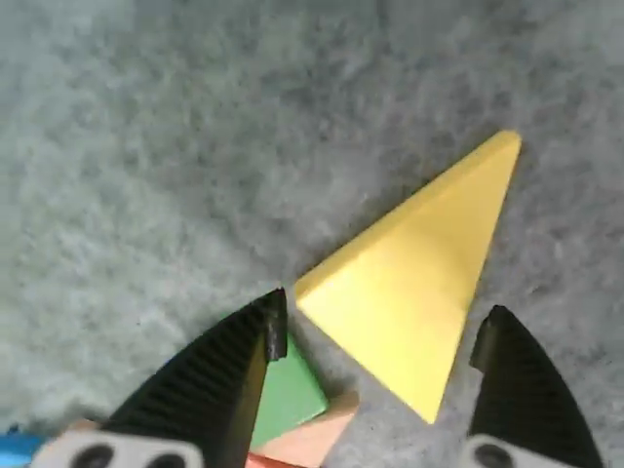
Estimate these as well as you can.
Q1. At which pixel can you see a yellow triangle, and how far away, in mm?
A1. <418, 292>, 117 millimetres

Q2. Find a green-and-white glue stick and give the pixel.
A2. I don't see the green-and-white glue stick anywhere in the frame.

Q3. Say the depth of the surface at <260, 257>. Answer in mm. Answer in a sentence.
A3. In camera coordinates, the surface at <260, 257> has a depth of 125 millimetres.

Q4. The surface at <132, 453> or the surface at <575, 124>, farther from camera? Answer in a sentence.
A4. Of the surface at <132, 453> and the surface at <575, 124>, the one sitting further away is the surface at <575, 124>.

